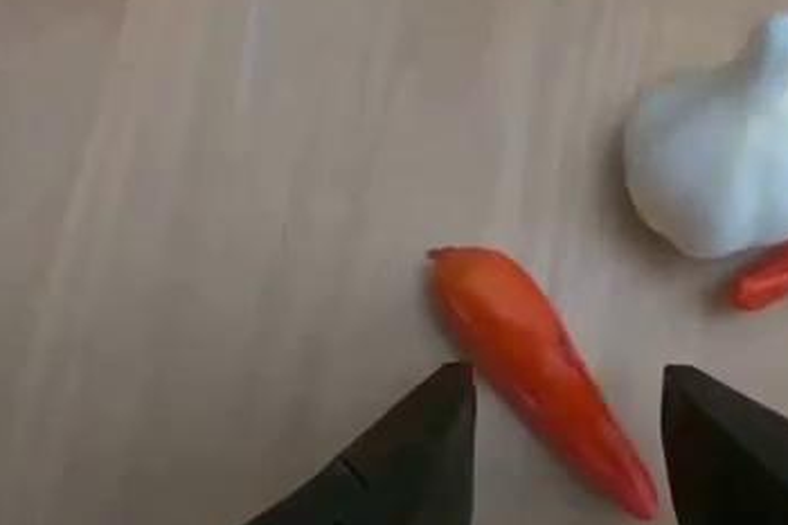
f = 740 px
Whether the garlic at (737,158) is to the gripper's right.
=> yes
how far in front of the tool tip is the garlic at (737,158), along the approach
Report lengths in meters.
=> around 0.016 m
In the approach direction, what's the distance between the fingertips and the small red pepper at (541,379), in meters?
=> around 0.008 m
